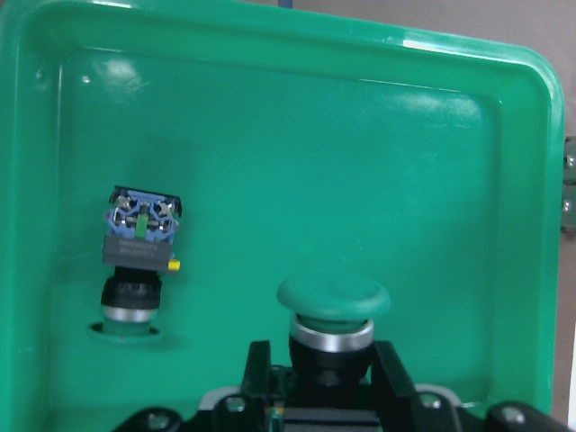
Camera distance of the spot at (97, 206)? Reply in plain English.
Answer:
Depth: 23.4 cm.
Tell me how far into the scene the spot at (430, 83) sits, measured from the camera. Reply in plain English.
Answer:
27.6 cm.
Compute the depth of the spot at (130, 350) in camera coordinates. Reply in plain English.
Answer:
That's 24.1 cm.
